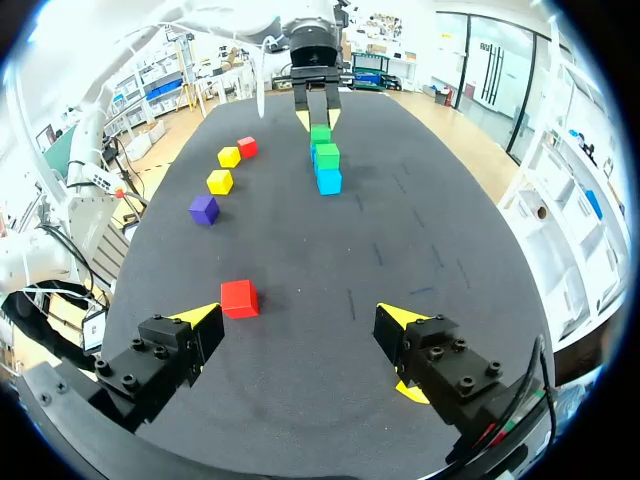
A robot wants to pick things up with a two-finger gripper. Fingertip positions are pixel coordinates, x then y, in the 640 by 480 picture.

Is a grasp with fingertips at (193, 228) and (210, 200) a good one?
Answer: Yes

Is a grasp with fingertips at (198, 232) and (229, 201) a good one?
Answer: Yes

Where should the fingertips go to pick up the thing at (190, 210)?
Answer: [[202, 229], [217, 201]]

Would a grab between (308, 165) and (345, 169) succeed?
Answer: Yes

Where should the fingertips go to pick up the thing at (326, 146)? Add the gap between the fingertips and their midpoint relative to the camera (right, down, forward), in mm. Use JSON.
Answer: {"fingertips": [[309, 170], [344, 168]], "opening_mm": 52, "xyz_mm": [32, -94, 303]}

